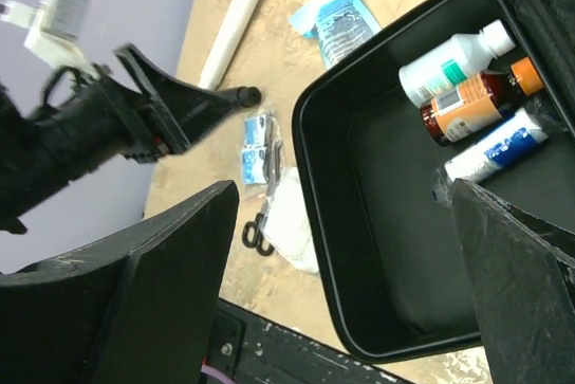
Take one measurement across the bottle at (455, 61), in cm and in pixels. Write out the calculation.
Physical size ≈ 3.8 cm
Edges: (444, 42), (466, 78)
Apparent size = √((466 − 444)² + (78 − 42)²) = 42 px
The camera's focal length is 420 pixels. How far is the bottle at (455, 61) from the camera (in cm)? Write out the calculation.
Distance from the camera = focal length × physical size / apparent size = 420 × 3.8 / 42 = 38.0 cm
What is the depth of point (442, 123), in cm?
35.2
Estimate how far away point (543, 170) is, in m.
0.333
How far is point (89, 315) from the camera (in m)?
0.064
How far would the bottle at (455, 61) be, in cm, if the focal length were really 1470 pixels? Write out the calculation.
Distance from the camera = focal length × physical size / apparent size = 1470 × 3.8 / 42 = 133.0 cm
